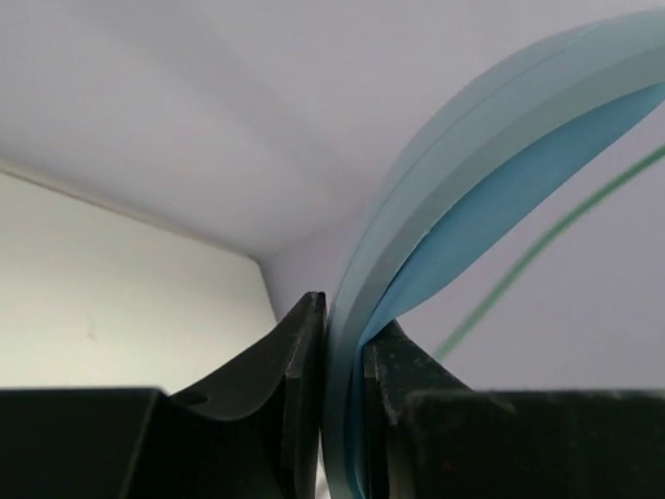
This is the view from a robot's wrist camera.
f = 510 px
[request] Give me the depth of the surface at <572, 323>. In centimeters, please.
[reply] 77.9 centimeters
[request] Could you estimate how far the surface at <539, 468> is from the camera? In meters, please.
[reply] 0.030 meters
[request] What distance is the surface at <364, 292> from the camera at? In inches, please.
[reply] 4.0 inches
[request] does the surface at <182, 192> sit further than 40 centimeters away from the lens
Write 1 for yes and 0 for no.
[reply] 1
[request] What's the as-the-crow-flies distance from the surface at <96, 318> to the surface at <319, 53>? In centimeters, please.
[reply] 40.6 centimeters
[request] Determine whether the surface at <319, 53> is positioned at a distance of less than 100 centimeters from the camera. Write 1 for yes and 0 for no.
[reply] 1
